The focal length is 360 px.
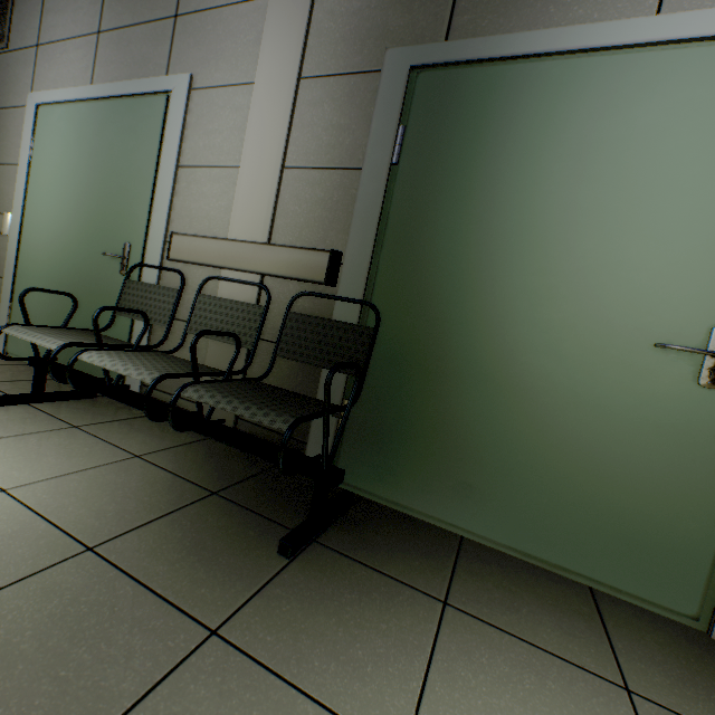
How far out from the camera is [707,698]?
3.28 feet

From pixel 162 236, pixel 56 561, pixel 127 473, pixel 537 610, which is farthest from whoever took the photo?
pixel 162 236

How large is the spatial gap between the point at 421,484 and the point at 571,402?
2.41ft

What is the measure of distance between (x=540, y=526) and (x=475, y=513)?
0.26 metres

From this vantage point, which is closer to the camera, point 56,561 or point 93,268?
point 56,561

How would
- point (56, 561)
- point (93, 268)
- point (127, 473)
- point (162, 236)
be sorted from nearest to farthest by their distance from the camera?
point (56, 561)
point (127, 473)
point (162, 236)
point (93, 268)

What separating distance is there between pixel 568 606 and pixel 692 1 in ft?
7.43

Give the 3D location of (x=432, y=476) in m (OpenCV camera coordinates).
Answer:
(0.35, 0.55, 1.66)

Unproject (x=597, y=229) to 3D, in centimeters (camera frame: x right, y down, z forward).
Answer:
(95, -51, 142)

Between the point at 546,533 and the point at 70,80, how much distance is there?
4.39m

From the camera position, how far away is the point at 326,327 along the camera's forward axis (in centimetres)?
183

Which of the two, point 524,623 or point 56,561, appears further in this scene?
point 524,623

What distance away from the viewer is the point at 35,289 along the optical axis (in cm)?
203

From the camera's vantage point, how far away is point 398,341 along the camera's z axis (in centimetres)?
173

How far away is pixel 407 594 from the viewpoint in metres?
1.17

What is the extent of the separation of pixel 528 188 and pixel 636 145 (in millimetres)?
384

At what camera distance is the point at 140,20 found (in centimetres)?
250

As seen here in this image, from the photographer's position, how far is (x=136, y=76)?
8.21 feet

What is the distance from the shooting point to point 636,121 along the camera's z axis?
137 centimetres

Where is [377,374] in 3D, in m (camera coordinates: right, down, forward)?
(0.10, 0.09, 1.77)

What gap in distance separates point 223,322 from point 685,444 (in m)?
2.17

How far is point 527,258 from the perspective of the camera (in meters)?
1.51

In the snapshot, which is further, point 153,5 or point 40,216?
point 40,216
